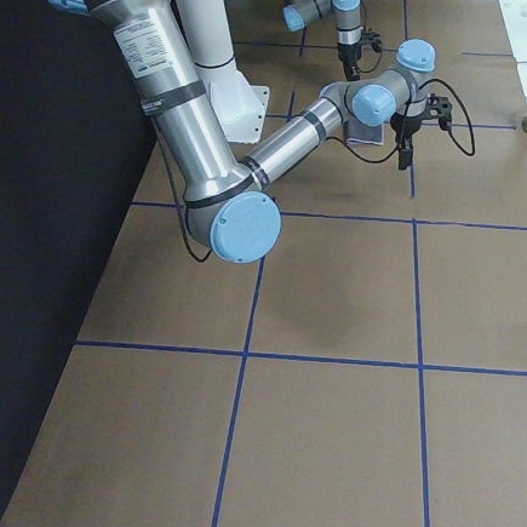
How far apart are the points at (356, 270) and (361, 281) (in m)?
0.033
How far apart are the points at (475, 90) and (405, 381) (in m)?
1.062
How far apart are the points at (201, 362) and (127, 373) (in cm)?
16.4
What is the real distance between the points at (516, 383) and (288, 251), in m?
0.624
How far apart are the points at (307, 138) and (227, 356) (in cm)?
52.2
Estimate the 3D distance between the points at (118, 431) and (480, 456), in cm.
74.5
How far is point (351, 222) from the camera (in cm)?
123.3
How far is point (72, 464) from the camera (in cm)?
89.2
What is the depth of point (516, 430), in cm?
93.0
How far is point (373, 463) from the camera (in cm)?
89.4
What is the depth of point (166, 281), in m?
1.131
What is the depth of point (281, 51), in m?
1.693
